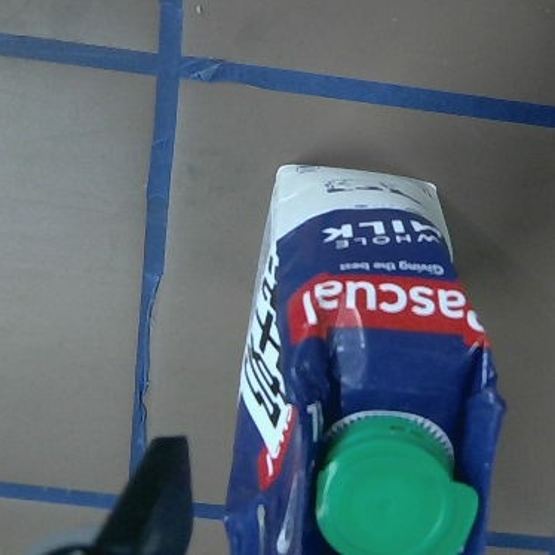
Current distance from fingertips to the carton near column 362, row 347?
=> Something like 2.4 cm.
